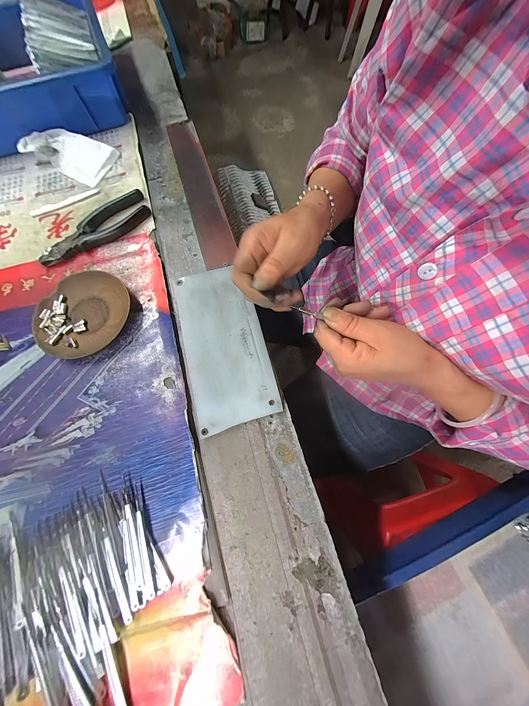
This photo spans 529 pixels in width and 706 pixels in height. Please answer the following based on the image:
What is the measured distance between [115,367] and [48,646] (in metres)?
0.237

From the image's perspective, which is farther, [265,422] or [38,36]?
[38,36]

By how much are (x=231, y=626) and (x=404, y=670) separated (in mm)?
288

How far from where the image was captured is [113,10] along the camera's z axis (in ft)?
1.752

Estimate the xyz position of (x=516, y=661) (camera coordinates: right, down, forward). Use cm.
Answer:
(33.5, 40.9, 30.1)

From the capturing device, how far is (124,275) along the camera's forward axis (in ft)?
1.016

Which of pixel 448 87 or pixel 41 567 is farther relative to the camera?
pixel 41 567

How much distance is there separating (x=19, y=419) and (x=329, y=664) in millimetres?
382

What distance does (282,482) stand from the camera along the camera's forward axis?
0.763 feet

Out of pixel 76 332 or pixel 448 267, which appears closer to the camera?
pixel 448 267

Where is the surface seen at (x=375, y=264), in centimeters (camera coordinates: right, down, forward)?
(12.4, -9.8, 25.3)

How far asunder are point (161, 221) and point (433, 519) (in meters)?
0.623

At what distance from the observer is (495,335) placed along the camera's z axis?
0.571 ft

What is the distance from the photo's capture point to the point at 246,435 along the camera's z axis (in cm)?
24.7

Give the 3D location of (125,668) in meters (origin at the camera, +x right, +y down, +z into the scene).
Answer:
(-0.117, 0.266, 0.191)

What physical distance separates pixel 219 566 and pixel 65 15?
833 millimetres

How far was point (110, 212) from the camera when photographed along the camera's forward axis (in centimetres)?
32.9

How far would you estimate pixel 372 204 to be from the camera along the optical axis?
0.236 metres

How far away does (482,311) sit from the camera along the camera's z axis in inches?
7.04

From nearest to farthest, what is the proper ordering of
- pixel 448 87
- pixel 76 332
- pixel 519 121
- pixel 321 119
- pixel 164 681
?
pixel 519 121
pixel 448 87
pixel 164 681
pixel 76 332
pixel 321 119

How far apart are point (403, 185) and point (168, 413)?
0.319 meters

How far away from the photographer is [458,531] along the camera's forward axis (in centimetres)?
30.9

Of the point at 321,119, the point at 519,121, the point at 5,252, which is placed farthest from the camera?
the point at 321,119
